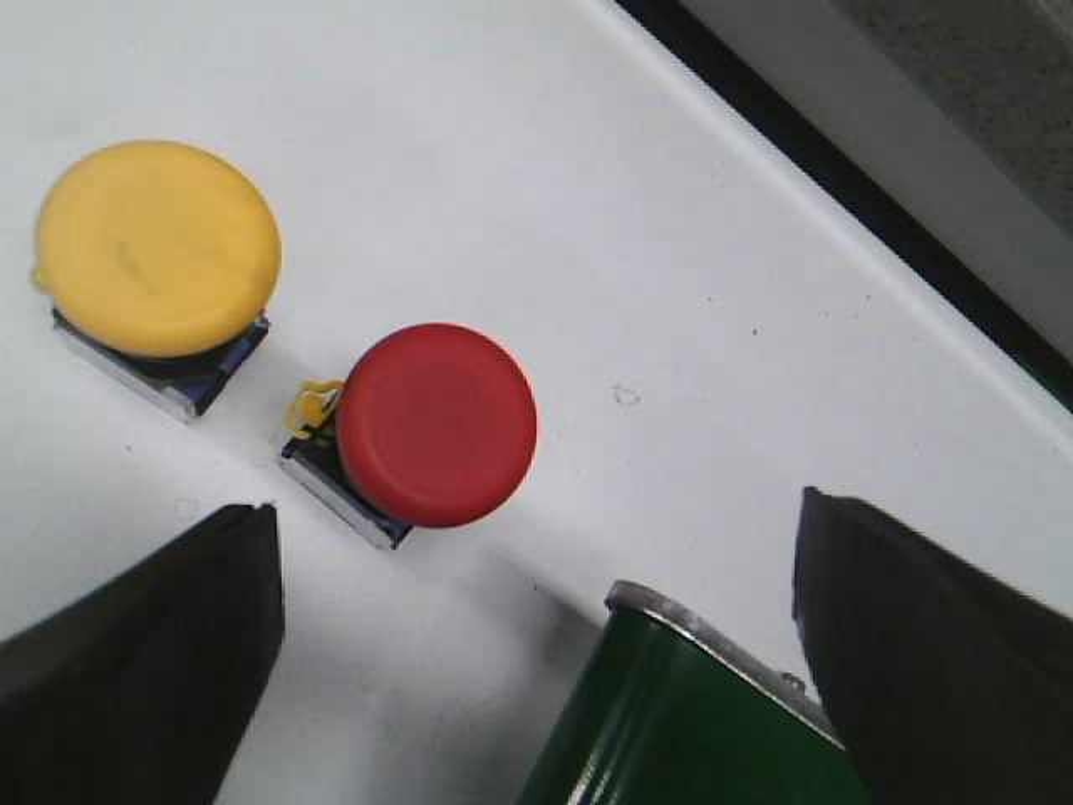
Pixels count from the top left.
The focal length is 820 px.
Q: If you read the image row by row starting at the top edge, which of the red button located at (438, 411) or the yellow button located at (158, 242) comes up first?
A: the yellow button
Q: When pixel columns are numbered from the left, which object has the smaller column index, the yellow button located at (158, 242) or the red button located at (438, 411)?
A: the yellow button
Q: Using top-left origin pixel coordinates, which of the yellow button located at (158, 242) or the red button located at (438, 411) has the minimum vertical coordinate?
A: the yellow button
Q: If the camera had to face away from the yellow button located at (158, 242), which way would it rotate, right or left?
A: right
